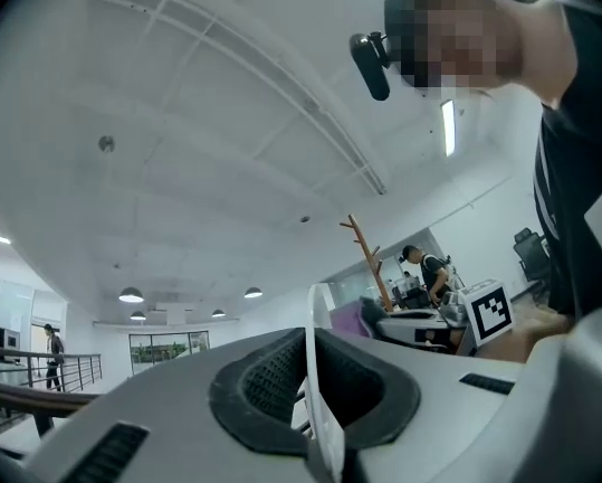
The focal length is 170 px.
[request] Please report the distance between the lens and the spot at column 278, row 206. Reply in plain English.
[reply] It's roughly 3.7 m from the lens.
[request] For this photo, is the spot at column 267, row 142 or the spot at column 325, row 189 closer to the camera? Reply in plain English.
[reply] Closer: the spot at column 267, row 142
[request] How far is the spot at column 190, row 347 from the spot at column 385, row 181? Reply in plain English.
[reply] 8.9 m or so.
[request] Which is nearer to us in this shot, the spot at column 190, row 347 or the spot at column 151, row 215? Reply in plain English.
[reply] Should be the spot at column 151, row 215.
